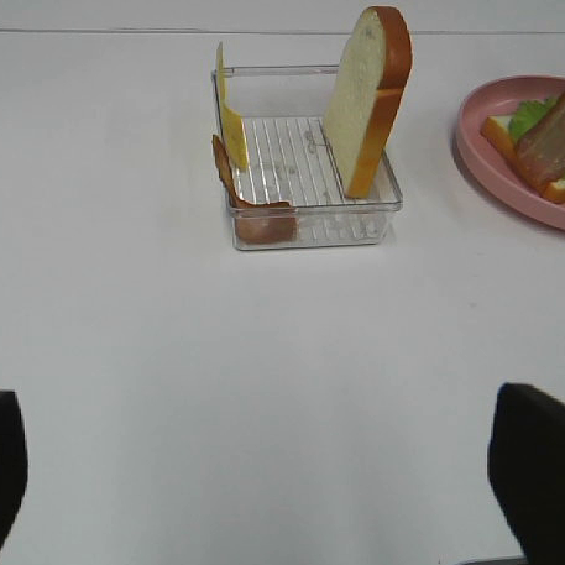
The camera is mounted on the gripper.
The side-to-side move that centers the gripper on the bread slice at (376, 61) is 0.09 meters to the right.
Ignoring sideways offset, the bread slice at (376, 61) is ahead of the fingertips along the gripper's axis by 0.38 meters.
